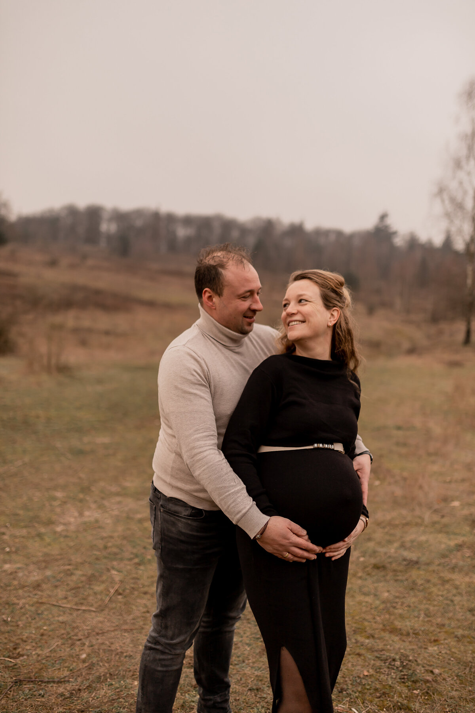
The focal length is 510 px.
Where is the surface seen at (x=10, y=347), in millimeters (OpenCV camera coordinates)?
(-6828, -280, 15234)

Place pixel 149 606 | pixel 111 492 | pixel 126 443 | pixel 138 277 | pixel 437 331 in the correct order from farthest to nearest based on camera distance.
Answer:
pixel 138 277 → pixel 437 331 → pixel 126 443 → pixel 111 492 → pixel 149 606

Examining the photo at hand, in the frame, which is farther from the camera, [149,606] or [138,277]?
[138,277]

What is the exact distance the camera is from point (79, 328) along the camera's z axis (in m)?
23.3

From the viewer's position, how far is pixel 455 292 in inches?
1131

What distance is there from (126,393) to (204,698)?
9.23m

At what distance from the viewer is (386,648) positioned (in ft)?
9.84

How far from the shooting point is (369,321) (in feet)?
110

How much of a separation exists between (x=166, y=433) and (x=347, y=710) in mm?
1707

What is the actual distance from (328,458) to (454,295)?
29700mm

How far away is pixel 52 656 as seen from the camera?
287cm

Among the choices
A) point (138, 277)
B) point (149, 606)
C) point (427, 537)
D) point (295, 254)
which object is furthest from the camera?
point (295, 254)

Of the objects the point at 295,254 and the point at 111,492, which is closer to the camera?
the point at 111,492

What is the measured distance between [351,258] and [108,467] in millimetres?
62818

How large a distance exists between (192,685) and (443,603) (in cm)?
185

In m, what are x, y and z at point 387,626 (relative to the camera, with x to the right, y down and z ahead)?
(0.96, 1.73, 3.24)

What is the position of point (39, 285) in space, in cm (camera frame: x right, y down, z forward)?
(-1246, -445, 3192)

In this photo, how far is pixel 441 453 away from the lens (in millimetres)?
7027

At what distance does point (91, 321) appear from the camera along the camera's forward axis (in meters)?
26.1

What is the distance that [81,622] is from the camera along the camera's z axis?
324 centimetres

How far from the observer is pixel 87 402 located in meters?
10.1

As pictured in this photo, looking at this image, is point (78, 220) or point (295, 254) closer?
point (295, 254)

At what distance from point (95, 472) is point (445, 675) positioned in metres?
4.52
